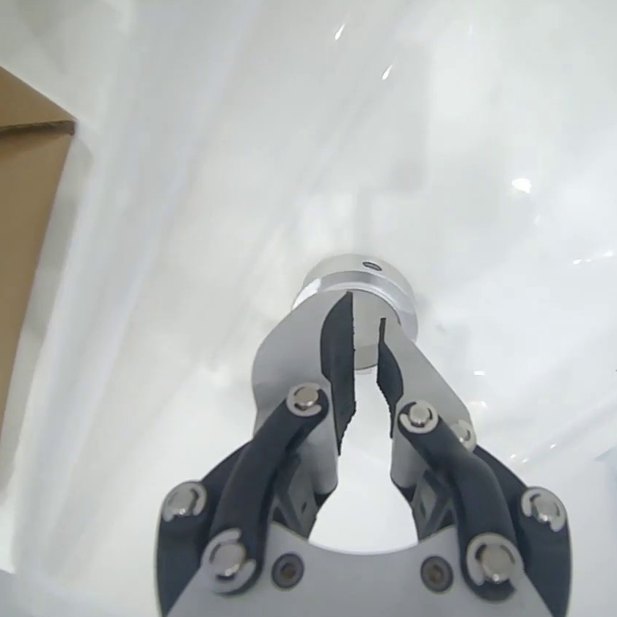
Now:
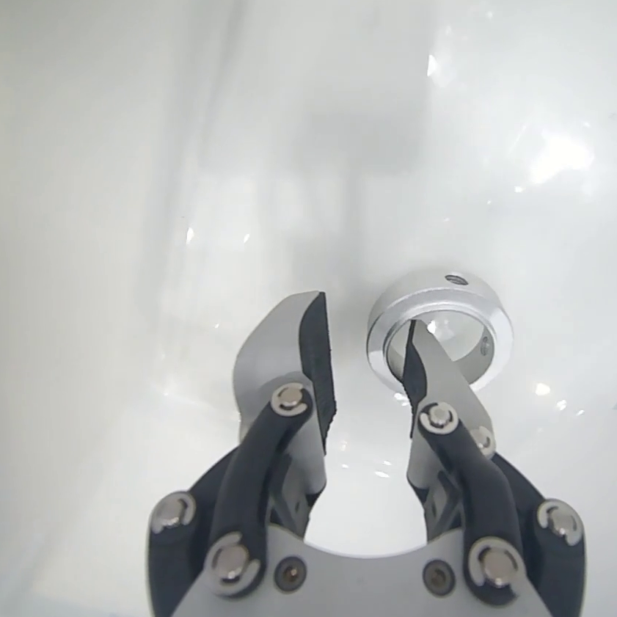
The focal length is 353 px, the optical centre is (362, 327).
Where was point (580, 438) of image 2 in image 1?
[582, 473]
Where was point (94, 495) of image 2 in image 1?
[110, 465]
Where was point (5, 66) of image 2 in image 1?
[203, 60]
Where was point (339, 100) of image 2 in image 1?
[470, 154]
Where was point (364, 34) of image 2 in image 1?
[504, 111]
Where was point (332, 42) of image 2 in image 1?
[479, 112]
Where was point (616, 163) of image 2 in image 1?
out of view
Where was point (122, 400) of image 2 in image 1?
[185, 372]
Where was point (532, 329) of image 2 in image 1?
[567, 366]
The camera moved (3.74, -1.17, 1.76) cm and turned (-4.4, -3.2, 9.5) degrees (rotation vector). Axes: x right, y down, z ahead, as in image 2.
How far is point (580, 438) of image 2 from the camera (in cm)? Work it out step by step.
Same point in image 1: (582, 473)
Lens distortion: too large to triangulate
Depth: about 18.5 cm
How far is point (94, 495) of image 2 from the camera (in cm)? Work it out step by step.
Same point in image 1: (110, 465)
Lens distortion: too large to triangulate
Depth: about 21.0 cm
